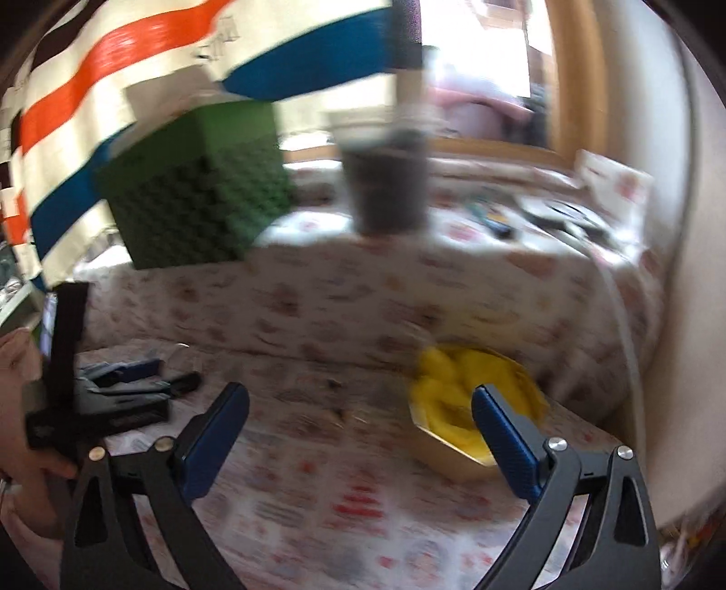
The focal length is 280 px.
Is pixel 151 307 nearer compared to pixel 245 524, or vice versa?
pixel 245 524

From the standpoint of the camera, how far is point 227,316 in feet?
0.96

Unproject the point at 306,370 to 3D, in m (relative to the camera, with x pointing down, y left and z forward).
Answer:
(0.071, 0.060, 0.297)

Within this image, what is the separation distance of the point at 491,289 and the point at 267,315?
216 millimetres

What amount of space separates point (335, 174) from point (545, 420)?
1.128 feet

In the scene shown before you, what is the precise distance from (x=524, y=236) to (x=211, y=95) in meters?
0.28

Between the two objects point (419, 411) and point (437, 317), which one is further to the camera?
point (437, 317)

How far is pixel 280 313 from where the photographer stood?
27.2 cm

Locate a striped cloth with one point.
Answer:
(114, 91)

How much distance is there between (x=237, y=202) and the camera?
199 mm

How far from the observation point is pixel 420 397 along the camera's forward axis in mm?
193

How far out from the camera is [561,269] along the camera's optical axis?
0.18 metres

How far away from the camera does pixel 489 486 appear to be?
0.17m

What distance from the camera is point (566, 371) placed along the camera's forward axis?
21.7cm

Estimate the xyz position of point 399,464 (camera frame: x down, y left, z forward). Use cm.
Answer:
(13.1, -3.2, 20.2)

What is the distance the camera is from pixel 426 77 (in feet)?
0.51

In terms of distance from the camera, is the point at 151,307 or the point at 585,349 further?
the point at 151,307

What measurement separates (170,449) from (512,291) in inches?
9.17
